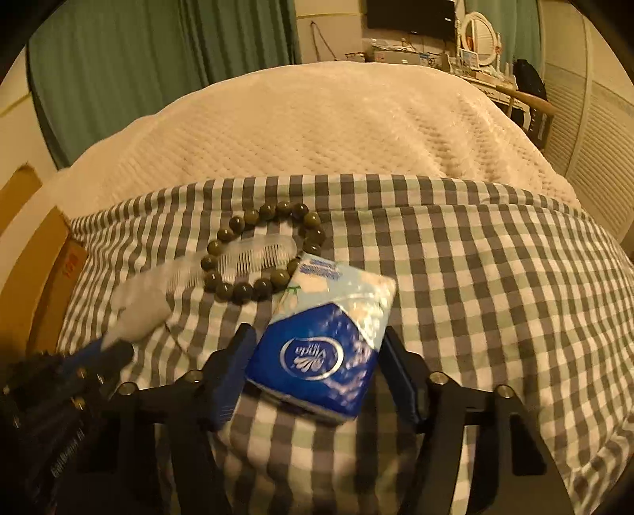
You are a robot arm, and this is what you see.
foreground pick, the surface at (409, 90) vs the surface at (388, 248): The surface at (388, 248).
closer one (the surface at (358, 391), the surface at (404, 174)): The surface at (358, 391).
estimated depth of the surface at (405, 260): 126 millimetres.
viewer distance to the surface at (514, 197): 123 millimetres.
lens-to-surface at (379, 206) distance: 143 millimetres.
